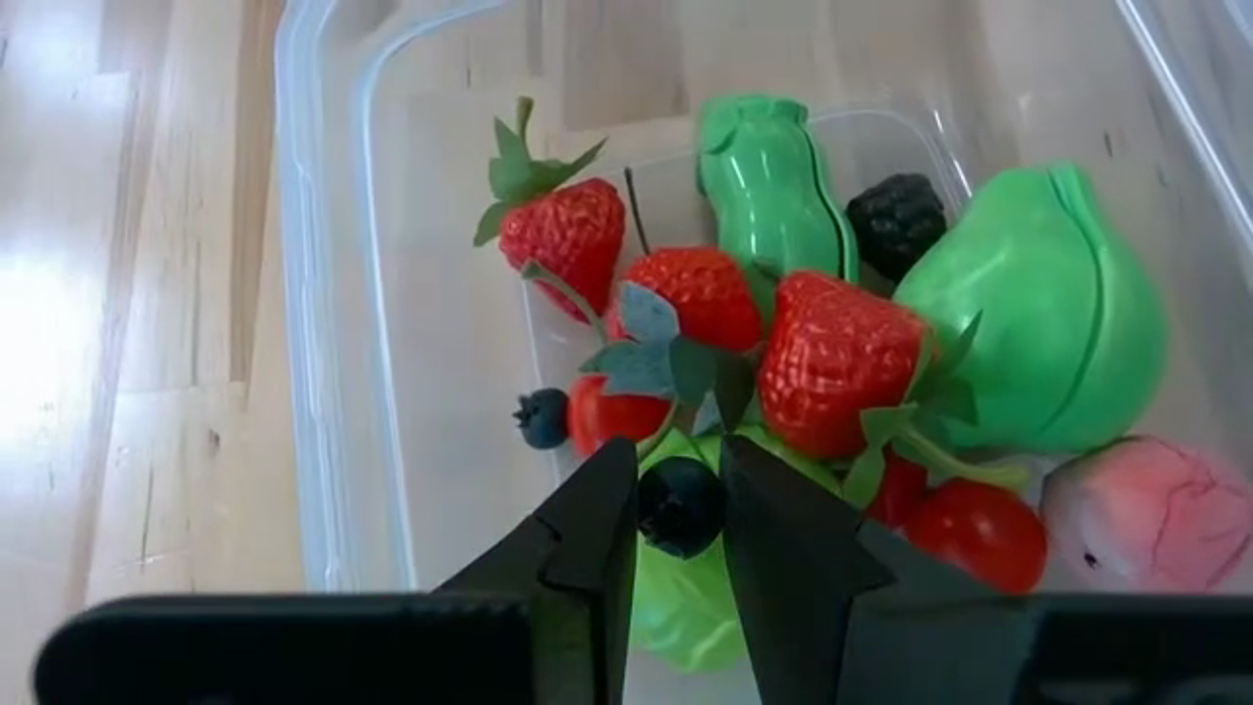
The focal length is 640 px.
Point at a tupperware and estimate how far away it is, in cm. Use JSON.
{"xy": [954, 89], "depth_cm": 17.7}
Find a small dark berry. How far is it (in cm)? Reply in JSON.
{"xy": [680, 486], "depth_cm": 9.6}
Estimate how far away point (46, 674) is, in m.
0.035
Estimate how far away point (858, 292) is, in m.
0.118
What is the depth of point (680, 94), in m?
0.188
